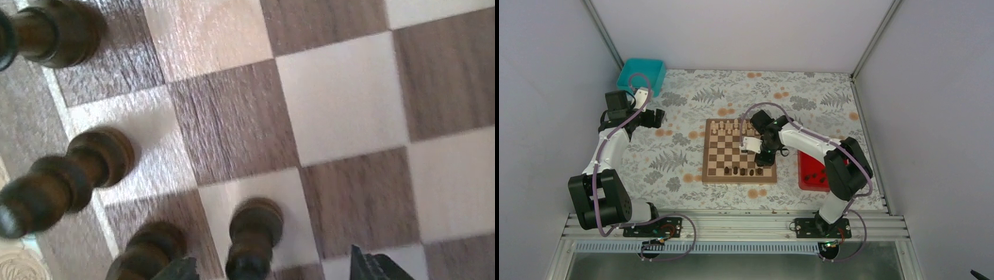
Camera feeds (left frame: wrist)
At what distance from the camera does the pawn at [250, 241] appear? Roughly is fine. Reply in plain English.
The pawn at [250, 241] sits about 10 cm away.

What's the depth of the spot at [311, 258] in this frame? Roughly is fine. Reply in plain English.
12 cm or so.

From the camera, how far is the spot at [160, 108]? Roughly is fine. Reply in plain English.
Depth: 11 cm.

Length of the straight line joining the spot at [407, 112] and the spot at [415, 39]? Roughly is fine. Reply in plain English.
Somewhere around 2 cm.

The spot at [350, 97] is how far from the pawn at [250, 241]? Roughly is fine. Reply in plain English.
The distance is about 5 cm.

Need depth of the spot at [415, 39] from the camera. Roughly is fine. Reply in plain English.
The spot at [415, 39] sits about 10 cm away.

